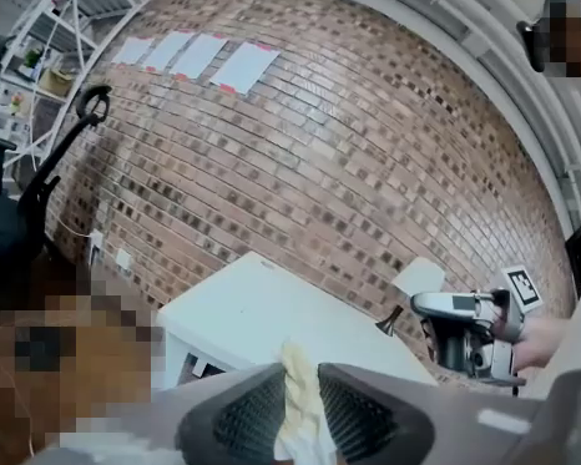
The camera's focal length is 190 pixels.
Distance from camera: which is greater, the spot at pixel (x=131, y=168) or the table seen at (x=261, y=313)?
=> The spot at pixel (x=131, y=168)
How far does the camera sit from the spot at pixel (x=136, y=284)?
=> 81.9 cm
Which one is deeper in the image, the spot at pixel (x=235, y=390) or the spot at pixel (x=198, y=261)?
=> The spot at pixel (x=198, y=261)
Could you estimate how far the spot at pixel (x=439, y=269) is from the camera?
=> 62.7 cm
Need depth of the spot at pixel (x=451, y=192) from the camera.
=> 79.9 cm
